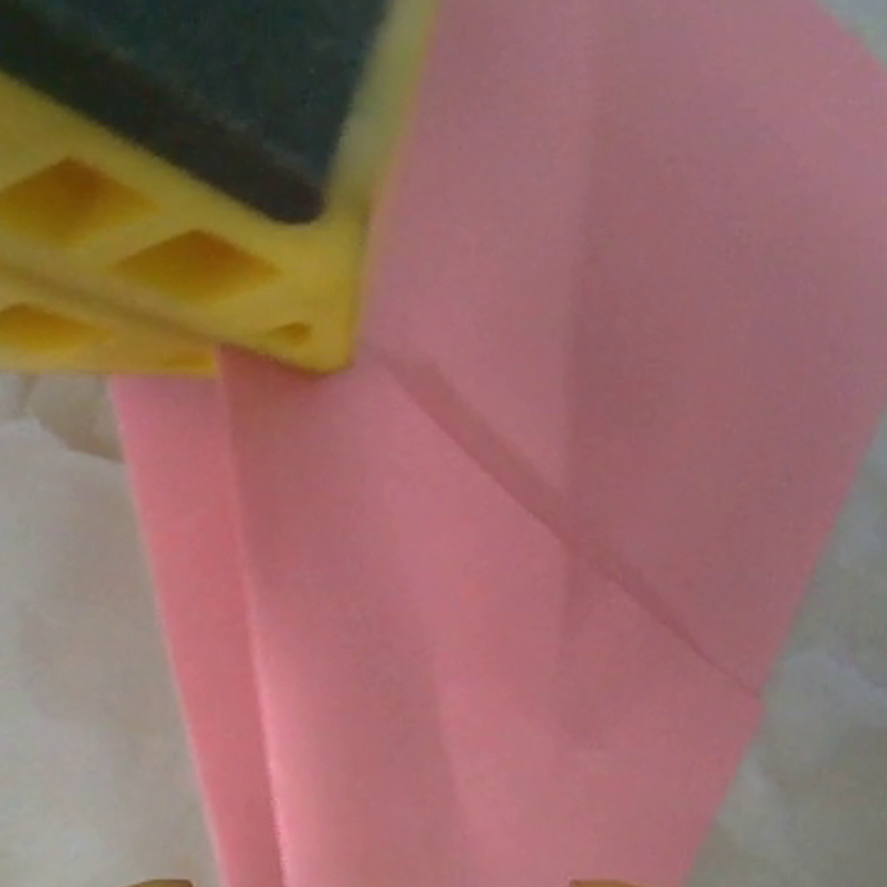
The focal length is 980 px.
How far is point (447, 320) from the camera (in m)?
0.135
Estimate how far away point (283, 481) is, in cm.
12.6
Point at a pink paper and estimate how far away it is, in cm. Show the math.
Pixel: (486, 571)
Opposite edges: (120, 386), (774, 653)
Size in pixels = √((774 − 120)² + (653 − 386)²) = 706 px
Real size ≈ 9.4 cm
Distance = focal length × real size / size in pixels = 980 × 9.4 / 706 = 13.0 cm
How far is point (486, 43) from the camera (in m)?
0.150
